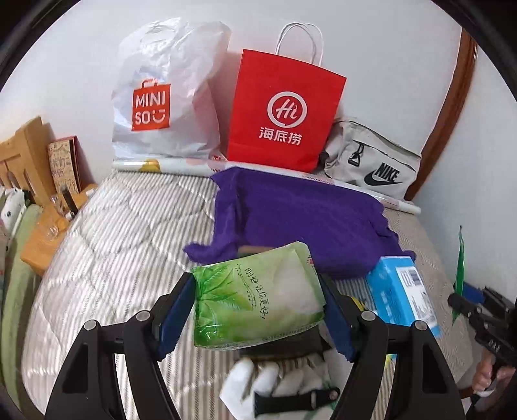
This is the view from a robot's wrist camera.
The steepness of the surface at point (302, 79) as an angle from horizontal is 88 deg.
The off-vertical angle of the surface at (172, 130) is 6 deg.
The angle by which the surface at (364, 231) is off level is 2 deg.
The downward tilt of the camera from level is 40 deg.
